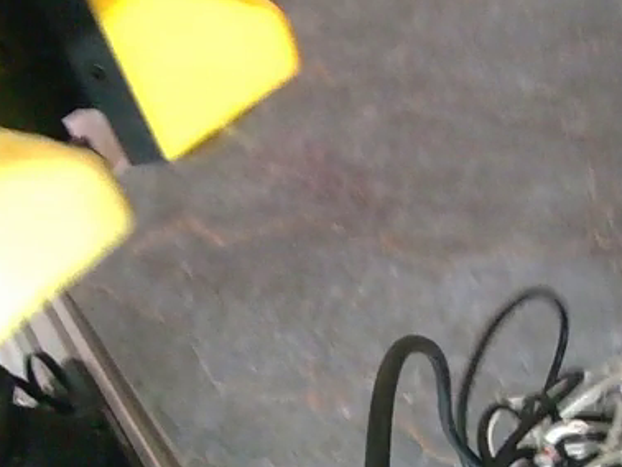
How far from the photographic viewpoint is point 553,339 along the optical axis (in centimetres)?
28.8

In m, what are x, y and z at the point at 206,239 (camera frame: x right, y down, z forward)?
(-0.077, 0.005, 0.497)

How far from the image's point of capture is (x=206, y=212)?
0.512 metres

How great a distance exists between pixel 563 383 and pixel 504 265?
7.1 cm

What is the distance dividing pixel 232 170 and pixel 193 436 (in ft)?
0.672

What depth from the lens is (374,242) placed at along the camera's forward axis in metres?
0.386

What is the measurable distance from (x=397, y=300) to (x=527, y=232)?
0.265 feet

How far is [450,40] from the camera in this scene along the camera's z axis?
1.379 feet

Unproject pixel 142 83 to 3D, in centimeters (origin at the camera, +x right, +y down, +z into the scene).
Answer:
(-4.8, -4.3, 19.7)

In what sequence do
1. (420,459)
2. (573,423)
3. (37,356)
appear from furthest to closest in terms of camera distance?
(37,356), (420,459), (573,423)

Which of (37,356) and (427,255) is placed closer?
(427,255)

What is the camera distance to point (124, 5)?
0.184 m

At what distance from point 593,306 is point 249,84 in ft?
0.629

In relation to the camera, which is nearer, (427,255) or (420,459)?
(420,459)

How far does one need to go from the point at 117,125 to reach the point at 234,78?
47mm

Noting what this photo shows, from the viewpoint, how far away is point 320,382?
0.367m

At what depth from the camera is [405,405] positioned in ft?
1.063

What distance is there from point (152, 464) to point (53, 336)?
0.655 ft

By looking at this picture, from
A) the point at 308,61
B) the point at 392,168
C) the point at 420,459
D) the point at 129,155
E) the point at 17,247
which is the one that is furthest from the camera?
the point at 308,61

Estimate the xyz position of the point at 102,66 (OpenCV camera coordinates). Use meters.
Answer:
(-0.060, -0.048, 0.199)

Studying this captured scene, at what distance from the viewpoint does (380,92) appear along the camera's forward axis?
0.441 meters

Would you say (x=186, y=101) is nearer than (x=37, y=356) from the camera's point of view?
Yes

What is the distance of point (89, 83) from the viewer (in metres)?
0.204
